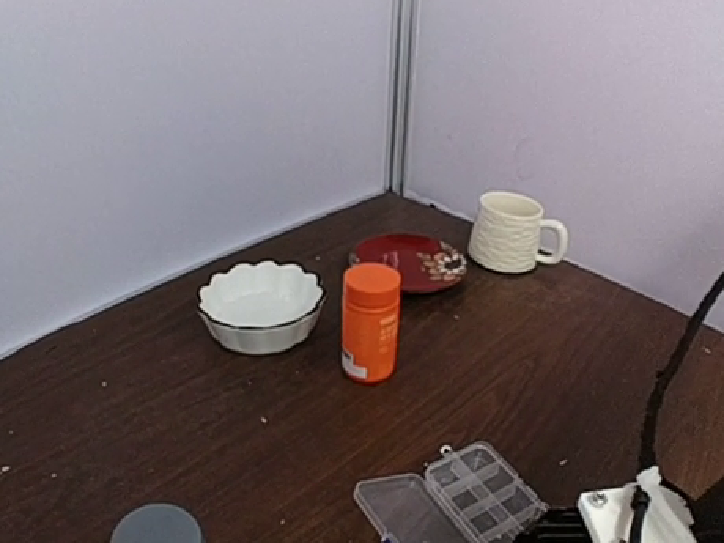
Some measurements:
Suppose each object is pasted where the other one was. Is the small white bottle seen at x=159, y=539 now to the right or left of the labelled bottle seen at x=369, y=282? right
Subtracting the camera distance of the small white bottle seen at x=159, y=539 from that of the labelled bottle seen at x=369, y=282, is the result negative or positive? positive
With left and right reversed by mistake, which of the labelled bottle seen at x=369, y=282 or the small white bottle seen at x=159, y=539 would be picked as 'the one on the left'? the labelled bottle
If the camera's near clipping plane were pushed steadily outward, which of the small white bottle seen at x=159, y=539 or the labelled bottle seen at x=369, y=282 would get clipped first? the small white bottle
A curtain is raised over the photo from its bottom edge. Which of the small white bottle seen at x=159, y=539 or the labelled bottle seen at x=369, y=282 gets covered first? the small white bottle
